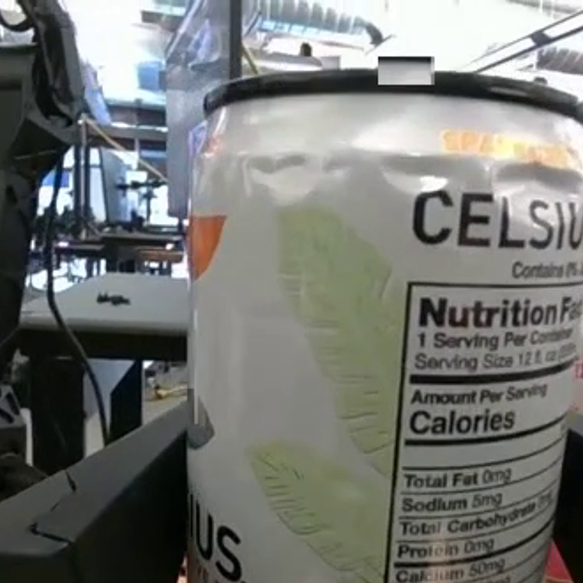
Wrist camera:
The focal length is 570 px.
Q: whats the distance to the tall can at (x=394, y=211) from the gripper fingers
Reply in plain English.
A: The distance from the fingertips to the tall can at (x=394, y=211) is 58 mm.
